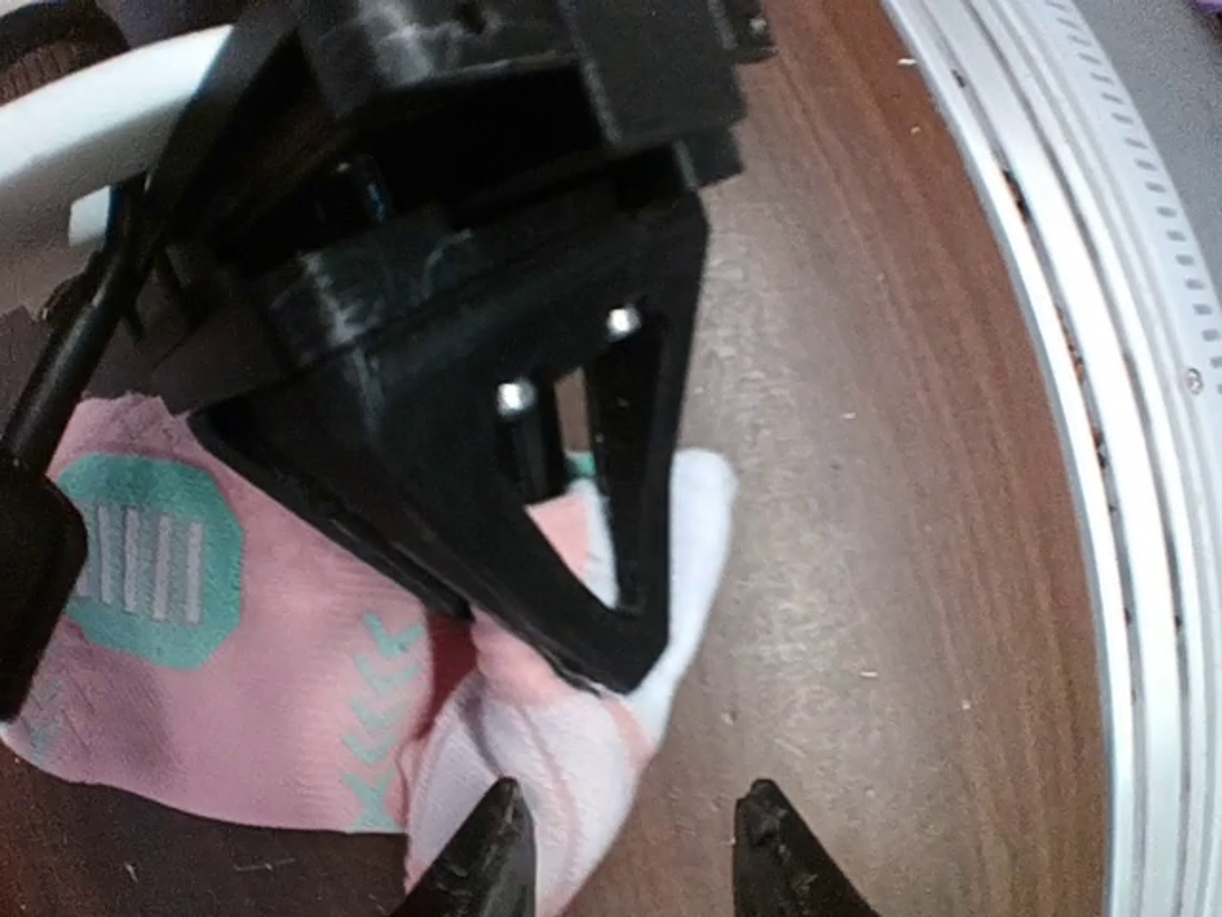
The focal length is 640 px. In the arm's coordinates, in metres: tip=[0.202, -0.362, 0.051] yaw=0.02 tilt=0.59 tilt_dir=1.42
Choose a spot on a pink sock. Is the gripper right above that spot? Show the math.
Pink sock: pixel (235, 673)
Where the gripper would land: (627, 791)
Offset right in the picture ≈ -0.085 m
Offset up in the picture ≈ 0.013 m
Picture right, in the arm's axes = (cos(yaw), sin(yaw)) = (cos(0.02), sin(0.02)) = (1.000, 0.020)
Picture up, in the arm's axes = (-sin(yaw), cos(yaw)) = (-0.020, 1.000)
Move = offset right · picture right + offset up · picture up = -0.085 · (1.000, 0.020) + 0.013 · (-0.020, 1.000) = (-0.085, 0.011) m
Target = tip + move = (0.202, -0.362) + (-0.085, 0.011) = (0.117, -0.351) m
Distance to move = √((-0.085)² + 0.011²) = 0.086 m
Lined up (within 0.02 m)? 0.086 ≥ 0.02, so no
